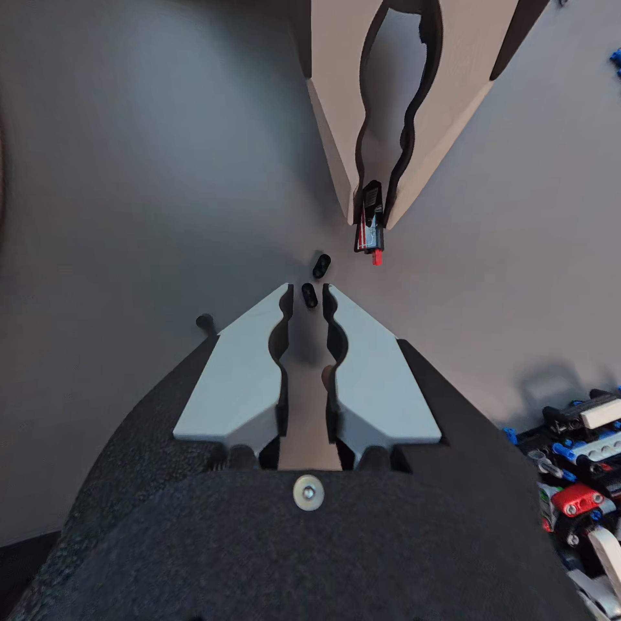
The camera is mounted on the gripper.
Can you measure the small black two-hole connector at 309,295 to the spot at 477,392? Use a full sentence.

The small black two-hole connector at 309,295 and the spot at 477,392 sit about 4.9 in from each other.

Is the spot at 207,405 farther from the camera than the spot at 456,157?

No

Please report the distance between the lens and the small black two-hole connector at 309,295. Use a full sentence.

In camera coordinates, the small black two-hole connector at 309,295 has a depth of 6.1 in.

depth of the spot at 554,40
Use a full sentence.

From where the picture was taken, the spot at 554,40 is about 6.7 in away.

